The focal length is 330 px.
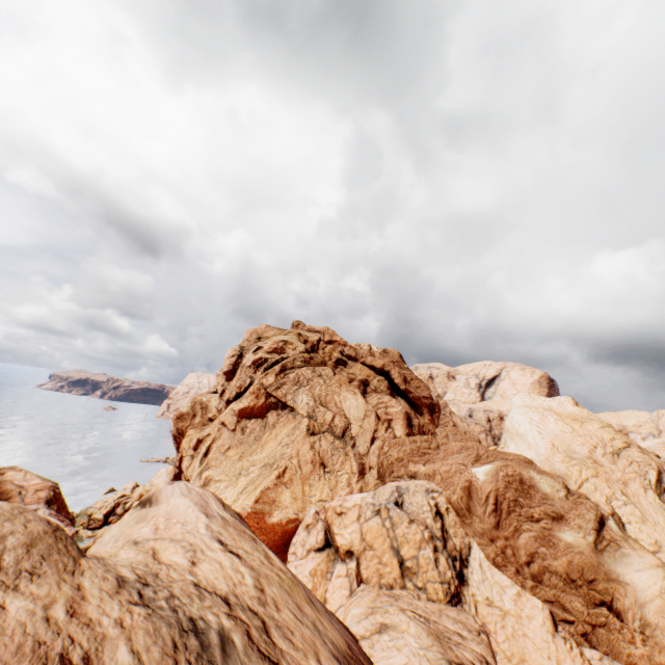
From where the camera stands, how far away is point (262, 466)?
32.4 m

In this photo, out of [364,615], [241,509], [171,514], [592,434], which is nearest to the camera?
[171,514]

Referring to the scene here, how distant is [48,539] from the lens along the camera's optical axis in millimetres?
2570

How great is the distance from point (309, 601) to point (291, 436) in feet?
104

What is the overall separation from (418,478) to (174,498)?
29335mm

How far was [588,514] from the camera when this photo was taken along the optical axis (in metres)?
23.4

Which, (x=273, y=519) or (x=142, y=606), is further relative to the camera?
(x=273, y=519)

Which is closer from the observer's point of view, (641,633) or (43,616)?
(43,616)

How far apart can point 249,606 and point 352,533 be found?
83.2ft

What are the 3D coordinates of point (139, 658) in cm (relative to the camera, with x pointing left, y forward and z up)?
(123, 212, -208)

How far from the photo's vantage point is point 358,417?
124 ft

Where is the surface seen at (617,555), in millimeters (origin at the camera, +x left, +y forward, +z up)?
(-19073, 22234, -14904)

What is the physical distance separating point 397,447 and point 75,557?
3614cm

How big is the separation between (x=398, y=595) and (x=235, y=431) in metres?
30.8

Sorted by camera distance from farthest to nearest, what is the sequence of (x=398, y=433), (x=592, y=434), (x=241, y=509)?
(x=398, y=433) → (x=592, y=434) → (x=241, y=509)

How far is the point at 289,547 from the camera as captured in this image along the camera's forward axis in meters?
27.9

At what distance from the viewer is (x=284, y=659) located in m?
2.74

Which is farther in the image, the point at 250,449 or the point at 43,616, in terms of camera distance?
the point at 250,449

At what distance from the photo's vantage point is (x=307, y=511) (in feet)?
97.9

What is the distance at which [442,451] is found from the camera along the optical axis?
3167cm

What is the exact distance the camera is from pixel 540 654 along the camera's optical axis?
19562mm

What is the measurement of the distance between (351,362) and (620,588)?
31938 mm

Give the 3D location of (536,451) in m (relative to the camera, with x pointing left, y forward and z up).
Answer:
(-20.57, 33.50, -11.99)
